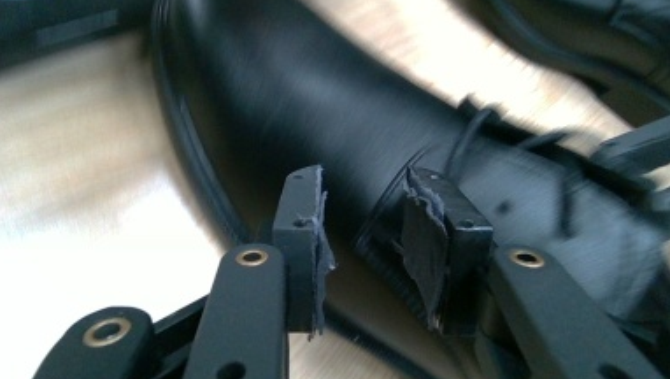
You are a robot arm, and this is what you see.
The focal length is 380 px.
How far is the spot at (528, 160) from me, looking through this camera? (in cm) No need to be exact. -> ~13 cm.
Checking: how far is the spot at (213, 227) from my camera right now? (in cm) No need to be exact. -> ~16 cm.
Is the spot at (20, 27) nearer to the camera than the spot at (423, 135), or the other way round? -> The spot at (423, 135).
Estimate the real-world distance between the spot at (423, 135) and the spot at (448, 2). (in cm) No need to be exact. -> ~23 cm.
